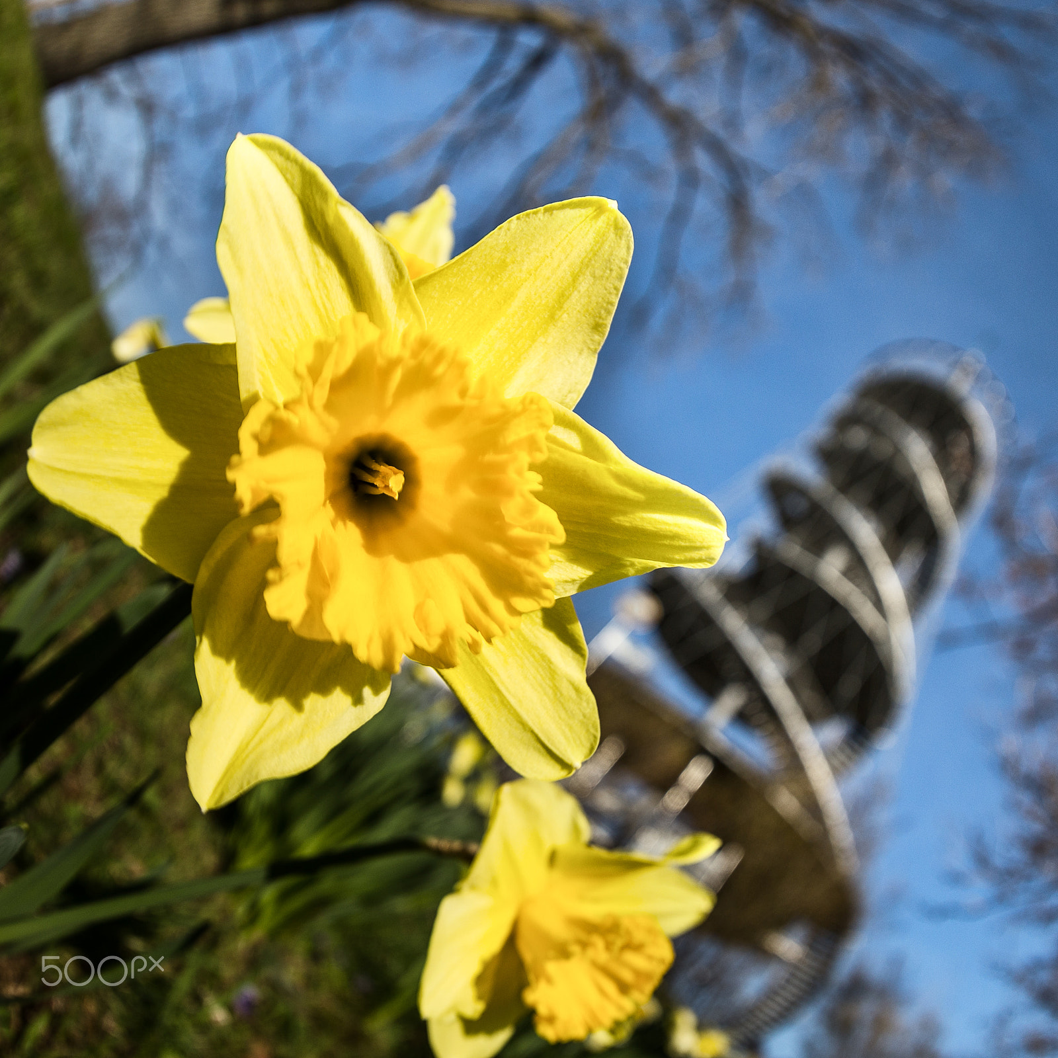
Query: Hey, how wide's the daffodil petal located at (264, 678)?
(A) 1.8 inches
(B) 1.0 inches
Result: (B)
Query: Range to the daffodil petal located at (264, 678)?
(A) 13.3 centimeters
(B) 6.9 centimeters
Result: (A)
